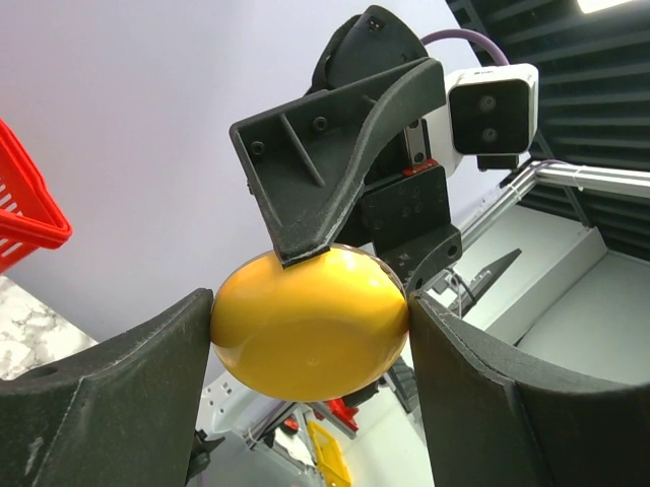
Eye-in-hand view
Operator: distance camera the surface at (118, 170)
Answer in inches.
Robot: 28.5 inches
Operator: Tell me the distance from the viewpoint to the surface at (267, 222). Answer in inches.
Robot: 5.3 inches
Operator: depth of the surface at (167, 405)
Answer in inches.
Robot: 4.1 inches
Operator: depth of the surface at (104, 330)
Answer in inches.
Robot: 31.3 inches
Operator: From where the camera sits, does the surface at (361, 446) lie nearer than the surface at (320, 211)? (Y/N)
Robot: N
